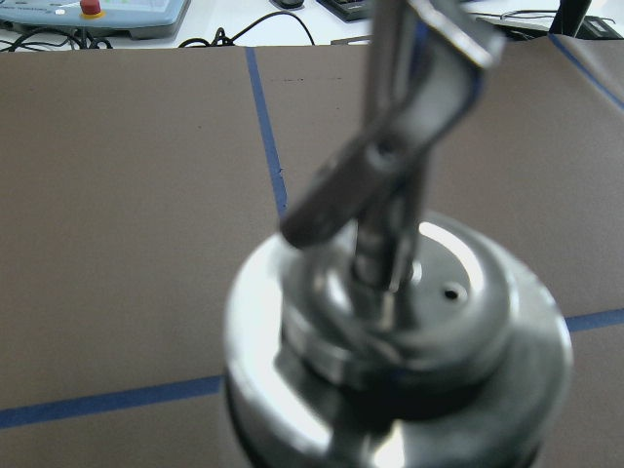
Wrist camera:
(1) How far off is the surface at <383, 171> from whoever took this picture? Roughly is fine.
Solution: 10 cm
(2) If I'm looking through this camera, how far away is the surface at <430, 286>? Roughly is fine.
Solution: 13 cm
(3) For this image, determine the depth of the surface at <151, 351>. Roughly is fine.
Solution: 26 cm
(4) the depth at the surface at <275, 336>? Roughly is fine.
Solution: 13 cm
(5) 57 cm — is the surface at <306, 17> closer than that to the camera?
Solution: nope
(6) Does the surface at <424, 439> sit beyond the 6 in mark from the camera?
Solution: nope
